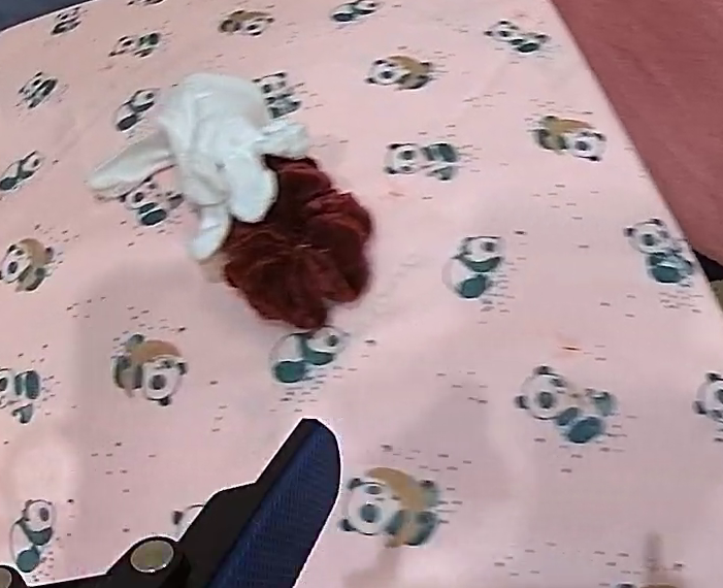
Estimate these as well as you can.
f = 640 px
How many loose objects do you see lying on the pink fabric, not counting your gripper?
Two objects
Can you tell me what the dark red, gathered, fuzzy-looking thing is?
It looks like a scrunchie.
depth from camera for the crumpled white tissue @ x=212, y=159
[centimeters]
Approximately 25.5 centimeters.
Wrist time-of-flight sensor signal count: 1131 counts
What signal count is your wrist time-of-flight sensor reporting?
My wrist time-of-flight sensor is reporting 1131 counts.
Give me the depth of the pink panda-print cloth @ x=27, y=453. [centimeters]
Approximately 24.3 centimeters.
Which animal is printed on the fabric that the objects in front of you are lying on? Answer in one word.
Panda
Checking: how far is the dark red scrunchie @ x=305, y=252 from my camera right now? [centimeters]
Approximately 25.0 centimeters.
